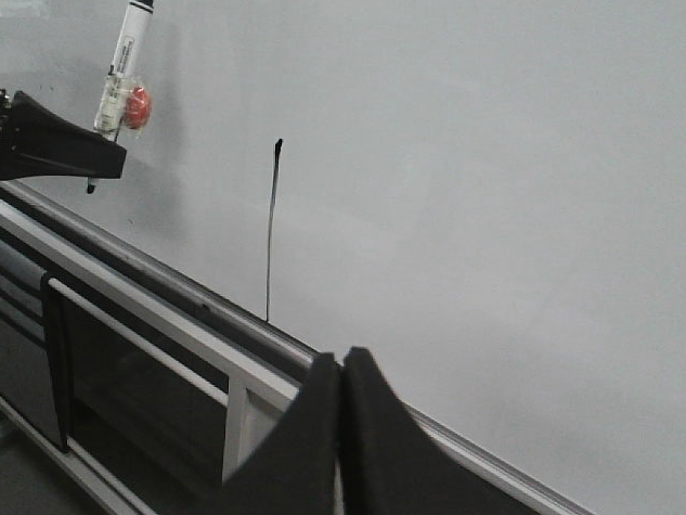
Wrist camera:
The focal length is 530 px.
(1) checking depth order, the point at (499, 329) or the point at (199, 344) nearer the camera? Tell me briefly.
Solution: The point at (499, 329) is closer.
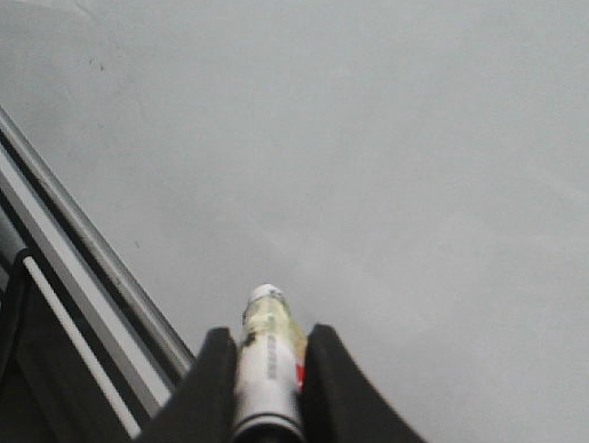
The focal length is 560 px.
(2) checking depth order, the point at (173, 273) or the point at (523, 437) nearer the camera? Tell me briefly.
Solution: The point at (523, 437) is closer.
